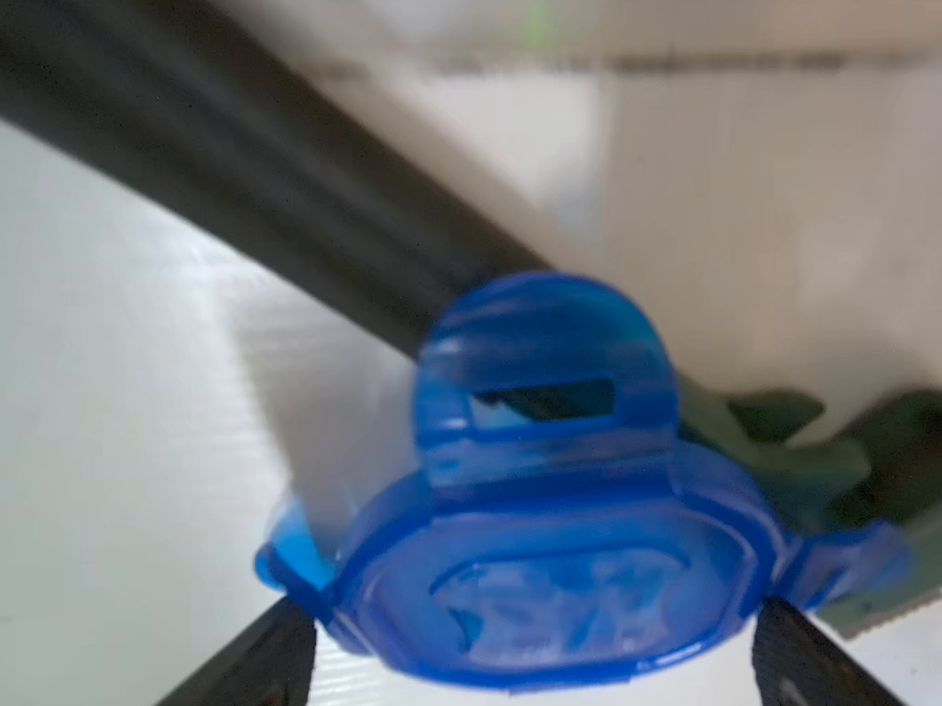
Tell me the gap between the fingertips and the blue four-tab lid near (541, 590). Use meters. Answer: Approximately 0.018 metres.
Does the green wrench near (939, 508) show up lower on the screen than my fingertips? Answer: No.
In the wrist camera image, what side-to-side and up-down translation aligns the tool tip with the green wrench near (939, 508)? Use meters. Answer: You'd go 0.076 metres to the right and 0.027 metres up.
